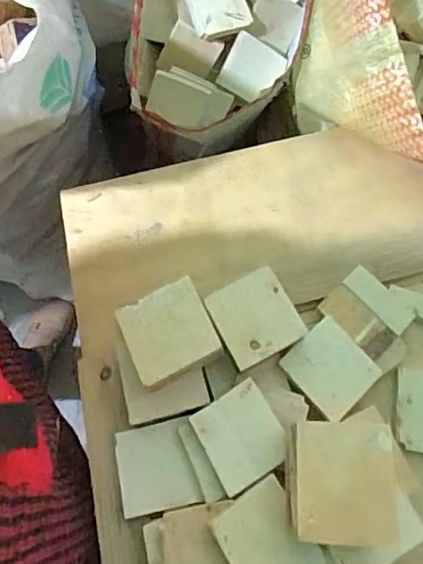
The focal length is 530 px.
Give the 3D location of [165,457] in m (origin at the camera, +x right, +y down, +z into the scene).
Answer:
(-0.049, 0.183, 0.608)

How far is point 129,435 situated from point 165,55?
55.0cm

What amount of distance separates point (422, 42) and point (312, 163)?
0.247m

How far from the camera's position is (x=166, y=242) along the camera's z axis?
0.716 meters

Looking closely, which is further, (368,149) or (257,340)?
(368,149)

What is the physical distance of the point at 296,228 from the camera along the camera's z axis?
0.701 meters

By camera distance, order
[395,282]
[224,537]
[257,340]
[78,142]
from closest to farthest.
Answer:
[224,537]
[257,340]
[395,282]
[78,142]

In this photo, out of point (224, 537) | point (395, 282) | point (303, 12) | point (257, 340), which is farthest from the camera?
point (303, 12)

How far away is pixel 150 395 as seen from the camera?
24.01 inches

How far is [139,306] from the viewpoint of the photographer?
1.856 feet

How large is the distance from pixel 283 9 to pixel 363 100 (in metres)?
0.239

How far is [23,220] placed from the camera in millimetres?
908

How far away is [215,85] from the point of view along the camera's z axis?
2.576 feet

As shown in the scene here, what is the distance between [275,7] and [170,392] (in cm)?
60.2

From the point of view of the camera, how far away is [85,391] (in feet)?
2.133

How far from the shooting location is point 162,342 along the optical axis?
1.803ft

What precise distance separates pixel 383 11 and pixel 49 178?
567mm

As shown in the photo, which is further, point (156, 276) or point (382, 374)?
point (156, 276)

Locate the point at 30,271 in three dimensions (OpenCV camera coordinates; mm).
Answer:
(-395, -30, 1177)

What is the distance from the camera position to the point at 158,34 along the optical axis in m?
0.868

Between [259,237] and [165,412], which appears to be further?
[259,237]

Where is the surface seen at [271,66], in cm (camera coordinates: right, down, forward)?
(9.2, -33.0, 77.3)

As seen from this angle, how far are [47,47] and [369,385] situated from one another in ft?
1.756
